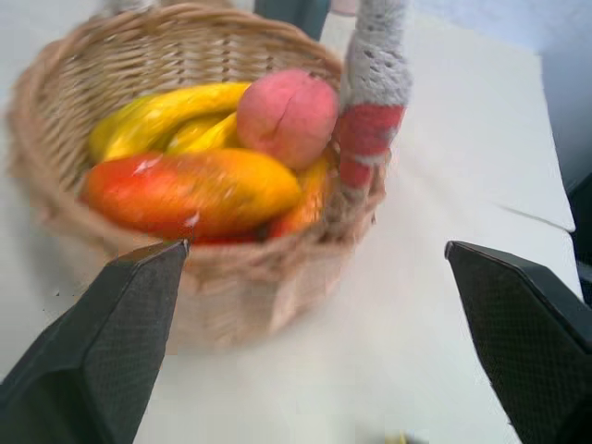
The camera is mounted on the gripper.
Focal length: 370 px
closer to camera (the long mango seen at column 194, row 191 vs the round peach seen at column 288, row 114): The long mango.
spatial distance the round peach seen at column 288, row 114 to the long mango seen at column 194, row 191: 75 millimetres.
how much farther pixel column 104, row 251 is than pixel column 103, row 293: 88 millimetres.
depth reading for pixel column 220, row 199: 187 millimetres.
